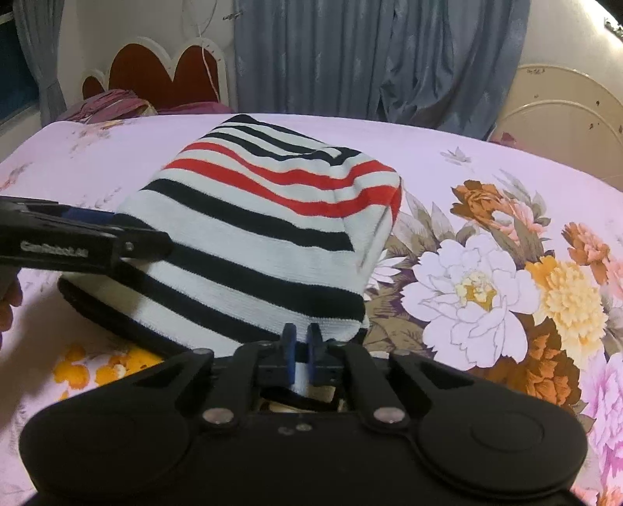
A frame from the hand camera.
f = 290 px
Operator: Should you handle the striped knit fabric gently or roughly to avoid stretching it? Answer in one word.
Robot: Gently
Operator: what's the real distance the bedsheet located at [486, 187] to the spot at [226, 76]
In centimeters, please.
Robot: About 158.6 centimeters.
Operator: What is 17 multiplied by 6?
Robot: 17 multiplied by 6 is 102.
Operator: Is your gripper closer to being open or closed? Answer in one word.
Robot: Closed
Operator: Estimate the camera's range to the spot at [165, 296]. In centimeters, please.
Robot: Around 16.4 centimeters.
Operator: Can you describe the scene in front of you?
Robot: A striped knit garment in white, black and red lies on a pink sheet printed with large flowers. Your black gripper is at the bottom of the view, and another black device reaches in from the left. Grey curtains and curved headboards are in the background.
